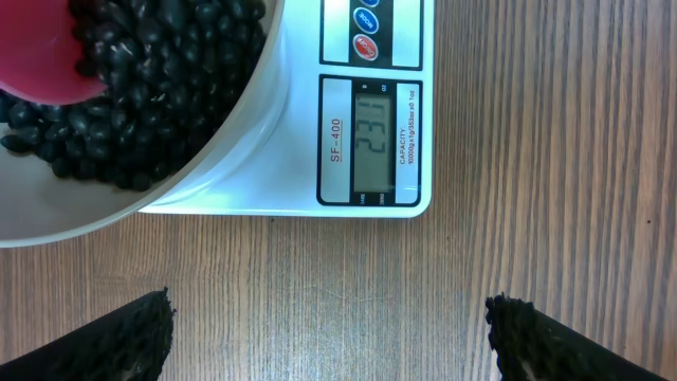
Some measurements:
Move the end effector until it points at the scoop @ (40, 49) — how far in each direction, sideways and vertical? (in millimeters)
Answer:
The offset is 100 millimeters left and 65 millimeters up.
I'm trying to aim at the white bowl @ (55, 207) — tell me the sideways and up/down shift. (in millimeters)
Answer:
Go 106 millimeters left and 11 millimeters up.
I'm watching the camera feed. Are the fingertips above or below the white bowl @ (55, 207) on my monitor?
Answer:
The fingertips appear below the white bowl @ (55, 207) in the 2D image.
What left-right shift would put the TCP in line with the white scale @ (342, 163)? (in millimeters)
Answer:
Should be 2 millimeters right.
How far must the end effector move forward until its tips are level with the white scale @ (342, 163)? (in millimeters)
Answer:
96 millimeters forward.
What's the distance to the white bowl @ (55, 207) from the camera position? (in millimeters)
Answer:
About 127 millimeters.
